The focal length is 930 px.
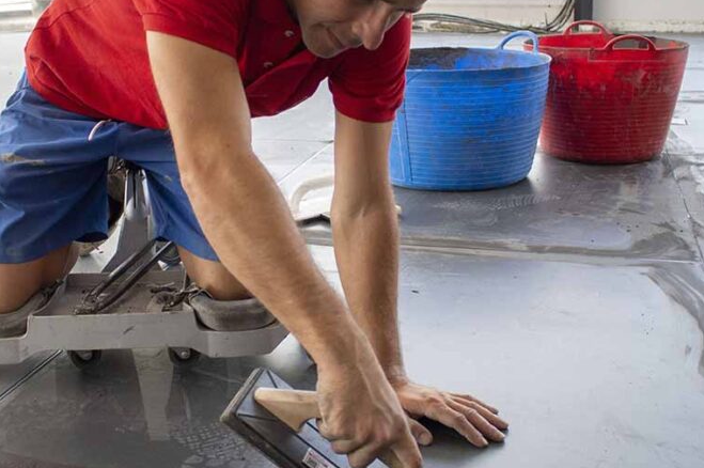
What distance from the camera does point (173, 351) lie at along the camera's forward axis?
71.8 inches

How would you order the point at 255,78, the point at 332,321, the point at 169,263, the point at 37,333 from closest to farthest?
the point at 332,321 → the point at 255,78 → the point at 37,333 → the point at 169,263

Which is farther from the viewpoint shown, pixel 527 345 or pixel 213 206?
pixel 527 345

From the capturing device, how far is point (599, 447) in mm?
1533

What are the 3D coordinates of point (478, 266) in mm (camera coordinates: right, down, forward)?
(315, 82, 2357)

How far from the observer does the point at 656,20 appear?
23.2 feet

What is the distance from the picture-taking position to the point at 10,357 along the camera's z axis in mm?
1735

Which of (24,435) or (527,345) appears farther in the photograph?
(527,345)

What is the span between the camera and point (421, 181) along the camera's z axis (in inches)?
122

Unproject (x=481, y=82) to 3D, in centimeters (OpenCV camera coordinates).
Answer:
(40, -47, 290)

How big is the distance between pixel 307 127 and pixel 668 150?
4.83 ft

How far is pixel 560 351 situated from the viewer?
1.88 metres

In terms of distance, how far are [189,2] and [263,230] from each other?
1.04 feet

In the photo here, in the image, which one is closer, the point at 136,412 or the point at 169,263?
the point at 136,412

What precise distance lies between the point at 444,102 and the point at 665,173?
87cm

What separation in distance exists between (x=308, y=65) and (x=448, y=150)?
1.60 meters

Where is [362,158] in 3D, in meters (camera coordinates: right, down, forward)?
(0.02, -0.13, 1.58)

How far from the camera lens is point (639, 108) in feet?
10.6

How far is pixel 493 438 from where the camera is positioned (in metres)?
1.55

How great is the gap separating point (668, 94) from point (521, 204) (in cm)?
76

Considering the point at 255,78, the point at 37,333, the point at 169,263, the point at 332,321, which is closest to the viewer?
the point at 332,321

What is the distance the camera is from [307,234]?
261 cm

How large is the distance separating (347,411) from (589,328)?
41.1 inches
